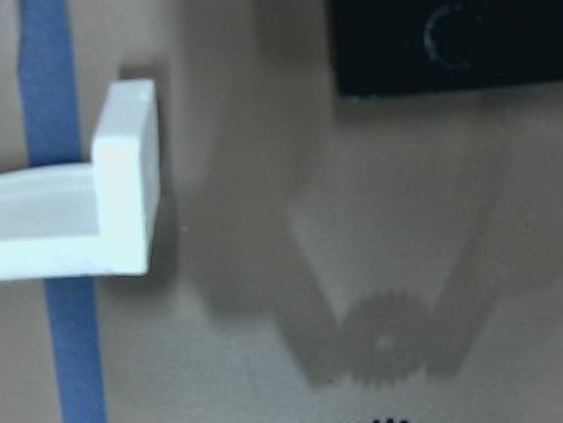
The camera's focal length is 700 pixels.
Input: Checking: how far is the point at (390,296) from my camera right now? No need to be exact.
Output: 152mm.
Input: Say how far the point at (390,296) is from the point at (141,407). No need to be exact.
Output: 63mm.
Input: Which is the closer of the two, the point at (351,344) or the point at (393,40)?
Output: The point at (393,40).
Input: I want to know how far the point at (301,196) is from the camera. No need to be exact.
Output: 140mm.
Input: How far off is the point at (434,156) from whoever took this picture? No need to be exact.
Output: 137mm.
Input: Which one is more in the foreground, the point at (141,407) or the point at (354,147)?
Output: The point at (354,147).
